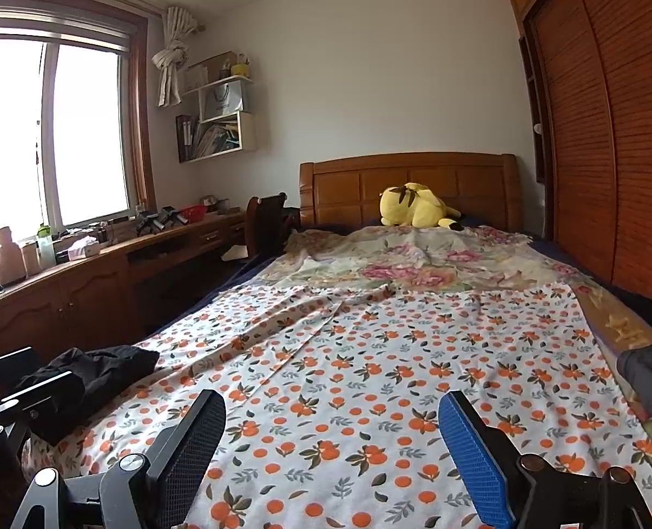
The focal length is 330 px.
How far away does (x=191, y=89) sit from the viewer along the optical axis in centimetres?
210.5

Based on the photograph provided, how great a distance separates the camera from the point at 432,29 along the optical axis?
1.723 metres

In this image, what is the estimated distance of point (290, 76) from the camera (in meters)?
2.030

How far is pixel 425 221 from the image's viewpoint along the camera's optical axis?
1635 millimetres

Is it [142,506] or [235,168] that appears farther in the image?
[235,168]

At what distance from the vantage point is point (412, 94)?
1.849 meters

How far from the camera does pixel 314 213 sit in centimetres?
202.3

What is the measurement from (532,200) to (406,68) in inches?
43.13

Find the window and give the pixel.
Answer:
(37,139)

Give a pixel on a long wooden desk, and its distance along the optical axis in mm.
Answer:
(80, 285), 1061 mm

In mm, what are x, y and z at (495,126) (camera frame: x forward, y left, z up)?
(1736, -991, 850)

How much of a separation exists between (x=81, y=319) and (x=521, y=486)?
140.1cm

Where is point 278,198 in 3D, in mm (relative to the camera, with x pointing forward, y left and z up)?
(1739, 245, 346)

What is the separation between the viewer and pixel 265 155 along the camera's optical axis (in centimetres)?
216.9

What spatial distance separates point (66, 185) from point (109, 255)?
2.417 ft

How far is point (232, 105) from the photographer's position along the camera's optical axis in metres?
2.050

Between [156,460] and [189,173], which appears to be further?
[189,173]

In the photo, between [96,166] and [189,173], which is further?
[189,173]

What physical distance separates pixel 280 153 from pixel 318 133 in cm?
28.5
